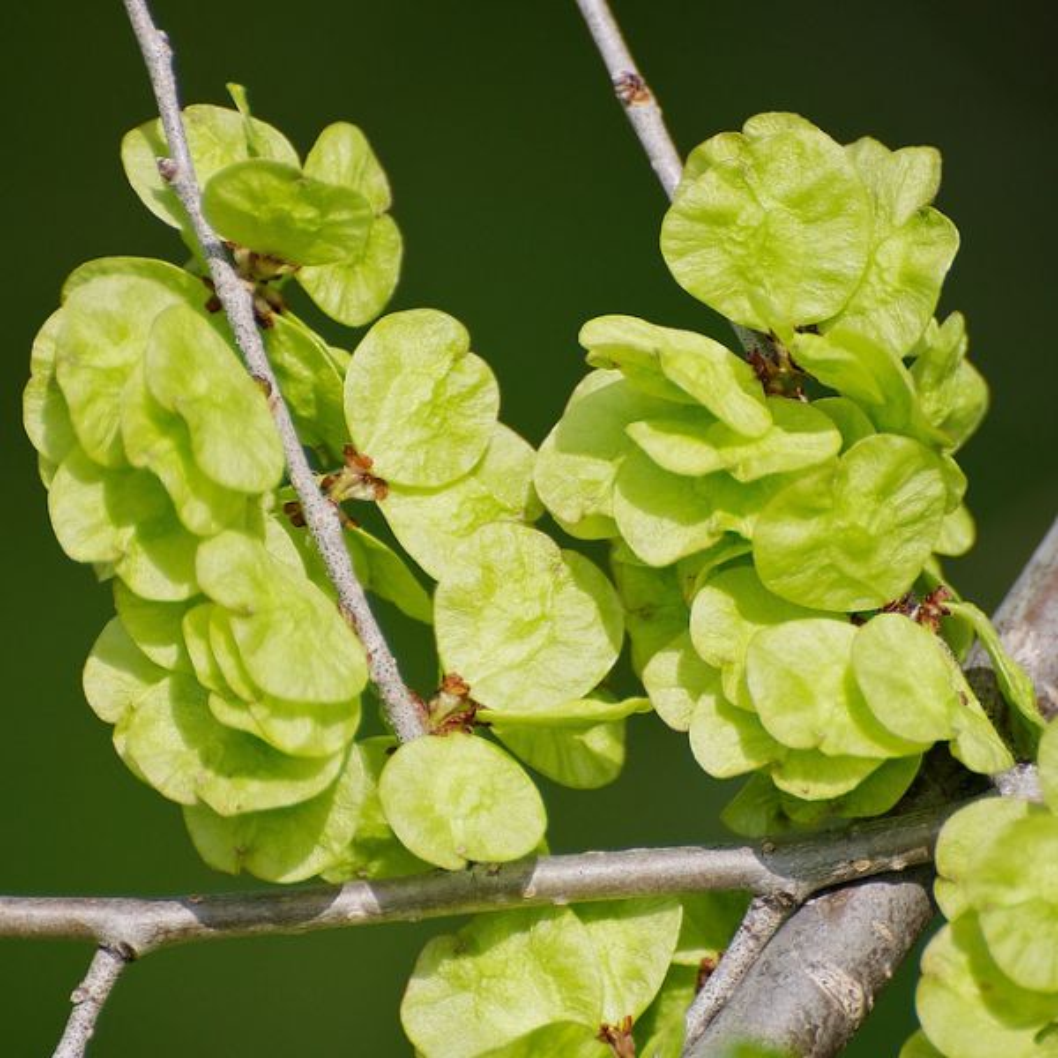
sensor-to-point (177, 737) distance (cm):
15.6
camera-to-green winged seed at (212, 755) distance (cm):
15.6
camera depth of the thin twig at (736, 961) (cm):
16.7
camera depth of point (769, 171) (cm):
16.4
